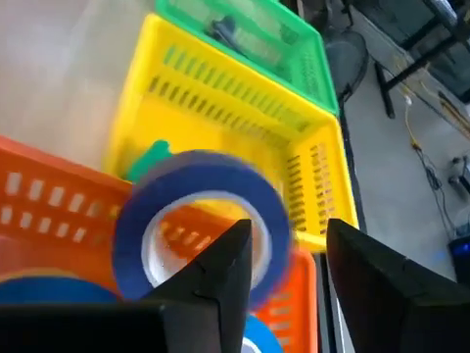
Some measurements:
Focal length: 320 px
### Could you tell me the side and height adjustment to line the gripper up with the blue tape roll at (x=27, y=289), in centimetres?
8.6 centimeters left / 1.3 centimeters down

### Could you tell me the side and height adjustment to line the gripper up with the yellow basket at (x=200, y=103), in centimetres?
5.6 centimeters left / 2.5 centimeters up

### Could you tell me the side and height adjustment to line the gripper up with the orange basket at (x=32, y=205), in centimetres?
10.1 centimeters left / 0.2 centimeters up

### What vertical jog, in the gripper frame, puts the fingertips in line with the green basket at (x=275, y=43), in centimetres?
6.9 centimeters up

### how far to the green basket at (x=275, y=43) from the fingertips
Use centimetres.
25.4 centimeters

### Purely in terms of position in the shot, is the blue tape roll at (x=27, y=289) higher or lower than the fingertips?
lower

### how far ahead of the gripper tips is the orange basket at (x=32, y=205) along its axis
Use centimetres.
1.5 centimeters

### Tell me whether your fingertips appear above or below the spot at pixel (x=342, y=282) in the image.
above

